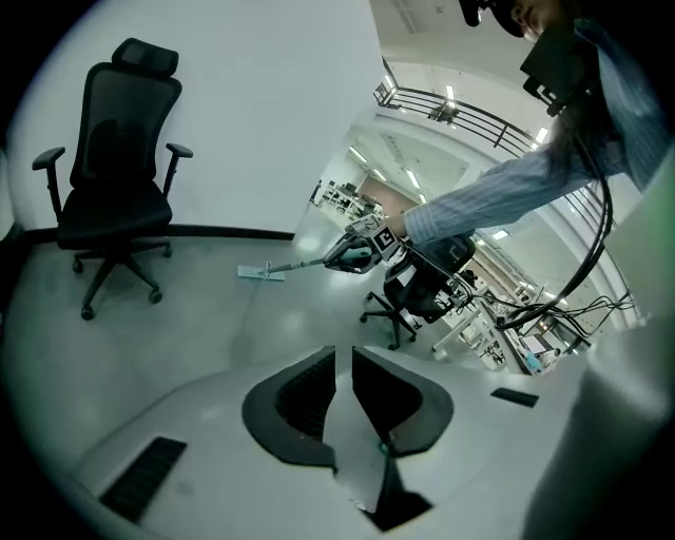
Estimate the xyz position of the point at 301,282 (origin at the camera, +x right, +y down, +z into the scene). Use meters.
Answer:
(-0.345, 0.116, 1.361)

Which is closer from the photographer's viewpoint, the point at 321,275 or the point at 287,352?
the point at 287,352

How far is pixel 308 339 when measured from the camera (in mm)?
937

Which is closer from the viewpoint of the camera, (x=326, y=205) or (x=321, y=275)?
(x=321, y=275)

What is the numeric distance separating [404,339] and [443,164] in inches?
135.87

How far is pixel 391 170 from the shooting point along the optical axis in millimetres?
4284

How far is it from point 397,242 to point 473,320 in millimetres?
1648

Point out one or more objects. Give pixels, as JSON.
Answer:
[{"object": "black office chair", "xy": [111, 180]}, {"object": "white wall", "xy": [264, 116]}]

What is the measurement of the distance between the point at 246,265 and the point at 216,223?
1.518 ft

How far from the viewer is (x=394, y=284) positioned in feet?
3.900

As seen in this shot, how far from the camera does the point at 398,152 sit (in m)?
3.617

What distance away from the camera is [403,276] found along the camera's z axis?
113.9cm

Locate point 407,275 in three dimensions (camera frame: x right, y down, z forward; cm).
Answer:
(48.9, 5.0, 111.2)

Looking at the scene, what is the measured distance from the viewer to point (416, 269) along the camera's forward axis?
41.96 inches

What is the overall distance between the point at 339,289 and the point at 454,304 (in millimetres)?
1029

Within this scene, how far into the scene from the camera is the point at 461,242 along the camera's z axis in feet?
2.590

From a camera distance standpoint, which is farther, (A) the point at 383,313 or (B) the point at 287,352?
(A) the point at 383,313

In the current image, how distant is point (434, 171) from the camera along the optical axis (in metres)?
3.285
